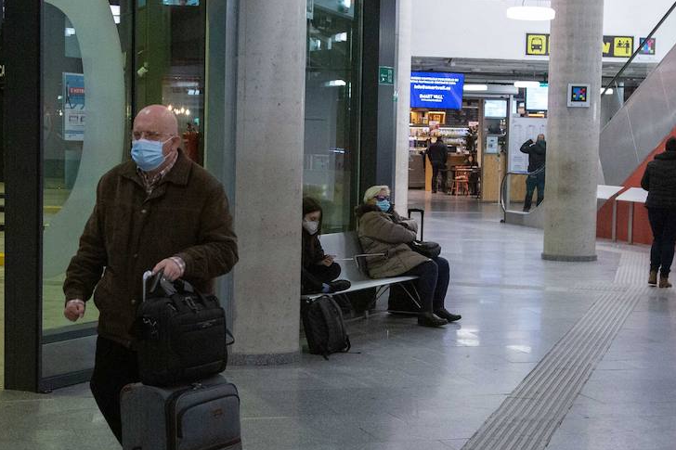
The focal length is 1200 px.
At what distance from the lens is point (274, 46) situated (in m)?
8.04

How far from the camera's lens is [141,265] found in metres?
4.45

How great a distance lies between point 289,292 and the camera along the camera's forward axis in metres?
8.25

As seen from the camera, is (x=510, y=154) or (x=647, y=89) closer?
(x=647, y=89)

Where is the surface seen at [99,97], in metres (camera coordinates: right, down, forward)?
(-1.50, -0.80, 7.59)

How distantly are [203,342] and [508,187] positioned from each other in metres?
21.0

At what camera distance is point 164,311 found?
4.09 m

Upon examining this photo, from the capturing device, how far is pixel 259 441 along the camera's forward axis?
6010mm

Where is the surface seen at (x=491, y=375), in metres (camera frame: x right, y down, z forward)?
(1.02, 1.00, 7.94)

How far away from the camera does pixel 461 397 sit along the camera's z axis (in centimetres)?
721

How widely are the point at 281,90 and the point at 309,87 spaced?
242cm

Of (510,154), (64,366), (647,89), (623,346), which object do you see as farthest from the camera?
(510,154)

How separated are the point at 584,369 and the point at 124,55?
374cm

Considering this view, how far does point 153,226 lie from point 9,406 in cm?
274

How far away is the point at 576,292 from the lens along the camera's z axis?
12.6 meters

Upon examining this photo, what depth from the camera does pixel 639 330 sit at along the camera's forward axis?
1006 centimetres

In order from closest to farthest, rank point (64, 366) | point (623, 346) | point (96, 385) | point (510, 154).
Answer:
point (96, 385)
point (64, 366)
point (623, 346)
point (510, 154)

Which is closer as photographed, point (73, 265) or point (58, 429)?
point (73, 265)

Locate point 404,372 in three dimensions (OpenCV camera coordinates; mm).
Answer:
(443, 985, 7981)

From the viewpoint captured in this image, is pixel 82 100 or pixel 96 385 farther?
pixel 82 100

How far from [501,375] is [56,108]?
334 centimetres

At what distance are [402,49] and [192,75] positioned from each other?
393 inches

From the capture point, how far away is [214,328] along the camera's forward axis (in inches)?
167
